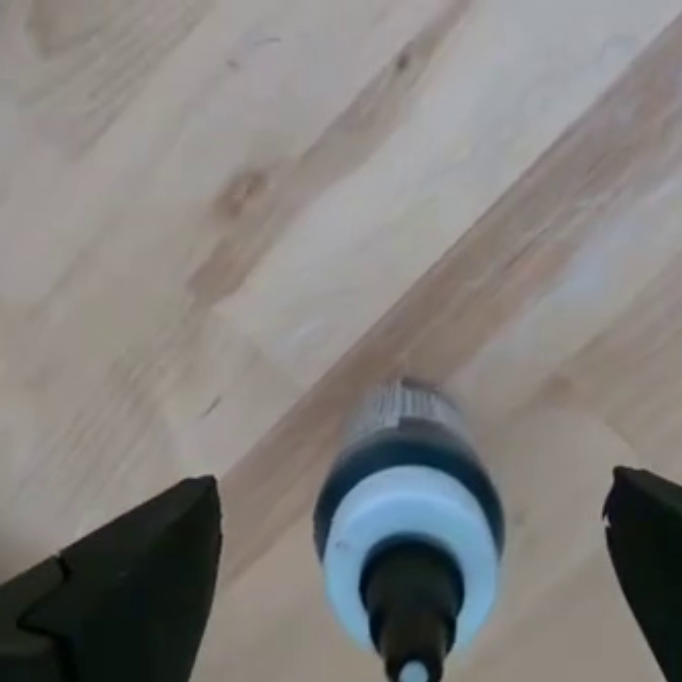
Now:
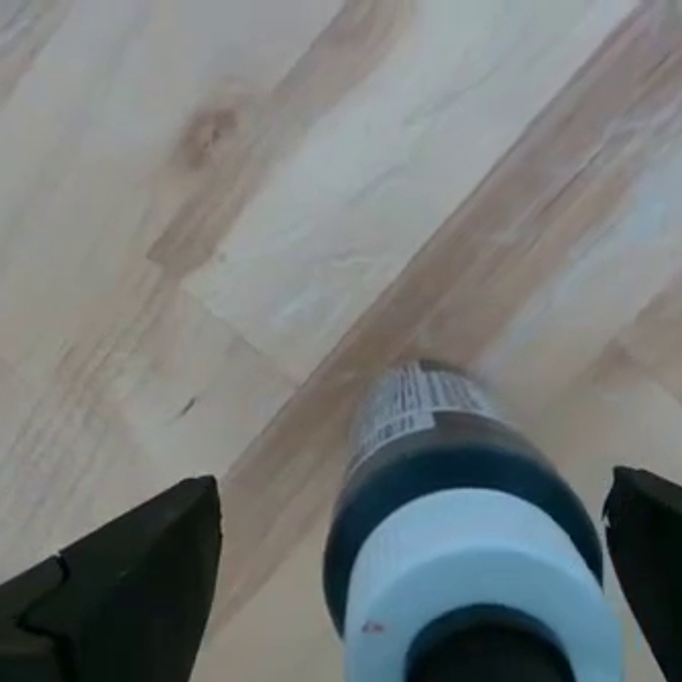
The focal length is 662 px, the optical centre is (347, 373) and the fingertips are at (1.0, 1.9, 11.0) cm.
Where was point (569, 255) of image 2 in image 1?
[525, 302]
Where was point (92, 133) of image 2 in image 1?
[150, 185]
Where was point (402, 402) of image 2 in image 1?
[380, 410]
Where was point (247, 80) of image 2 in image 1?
[277, 152]
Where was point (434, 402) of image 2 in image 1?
[403, 411]
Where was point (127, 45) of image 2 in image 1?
[183, 119]
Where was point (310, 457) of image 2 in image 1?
[309, 452]
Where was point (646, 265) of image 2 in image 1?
[585, 314]
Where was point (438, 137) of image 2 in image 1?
[426, 203]
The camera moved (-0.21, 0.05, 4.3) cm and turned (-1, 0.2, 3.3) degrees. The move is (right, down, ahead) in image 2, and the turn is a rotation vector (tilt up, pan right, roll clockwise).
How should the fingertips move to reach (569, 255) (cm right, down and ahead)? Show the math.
Same point in image 1: (525, 302)
Lens distortion: small
With the camera's turn undone = (525, 302) rotated by (1, -0.2, -3.3) degrees = (518, 280)
Shift in x = 518 − 569 = -51 px
Pixels from centre = 518 − 347 = 171 px
Depth = (focal length × move right − pixels from centre × move ahead) / shift = (662 × (-0.21) − 171 × 4.3) / (-51) = (-139.02 − 735.3) / (-51) = -874.32 / (-51) = 17.1 cm
Right of the camera = (x − centre x) × depth / focal length = (569 − 347) × 17.1 / 662 = 5.7 cm
Down from the camera = (y − centre y) × depth / focal length = (255 − 373) × 17.1 / 662 = -3.0 cm
From the fingertips = (right, down, depth) − fingertips = (5.7, -3.0, 17.1) − (1.0, 1.9, 11.0) = (4.7, -4.9, 6.1) cm
Between the fingers? no
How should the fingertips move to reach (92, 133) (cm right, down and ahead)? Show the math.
Same point in image 1: (150, 185)
Lens distortion: small
With the camera's turn undone = (150, 185) rotated by (1, -0.2, -3.3) degrees = (136, 184)
Shift in y = 184 − 133 = 51 px
Pixels from centre = 184 − 373 = -189 px
Depth = (focal length × move down − pixels from centre × move ahead) / shift = (662 × 0.05 − (-189) × 4.3) / 51 = (33.1 − (-812.7)) / 51 = 845.8 / 51 = 16.6 cm
Right of the camera = (x − centre x) × depth / focal length = (92 − 347) × 16.6 / 662 = -6.4 cm
Down from the camera = (y − centre y) × depth / focal length = (133 − 373) × 16.6 / 662 = -6.0 cm
From the fingertips = (right, down, depth) − fingertips = (-6.4, -6.0, 16.6) − (1.0, 1.9, 11.0) = (-7.4, -7.9, 5.6) cm
Between the fingers? no
